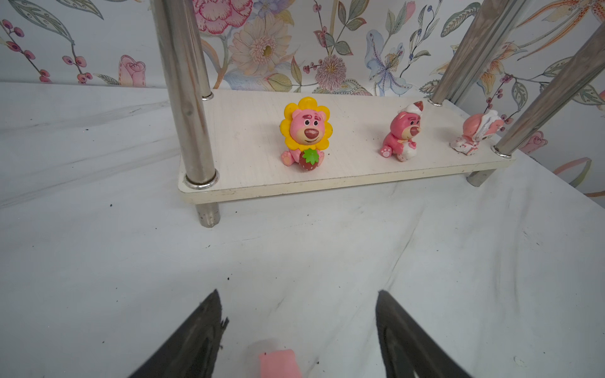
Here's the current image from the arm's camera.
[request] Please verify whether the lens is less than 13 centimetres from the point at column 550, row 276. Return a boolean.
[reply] False
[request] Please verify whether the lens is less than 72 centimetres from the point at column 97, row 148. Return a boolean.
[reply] True
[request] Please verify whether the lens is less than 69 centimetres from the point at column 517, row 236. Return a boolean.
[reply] True
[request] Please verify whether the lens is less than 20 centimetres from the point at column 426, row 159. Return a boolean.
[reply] False
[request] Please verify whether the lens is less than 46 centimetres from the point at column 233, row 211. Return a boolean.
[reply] True
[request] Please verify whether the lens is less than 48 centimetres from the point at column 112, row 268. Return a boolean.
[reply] True
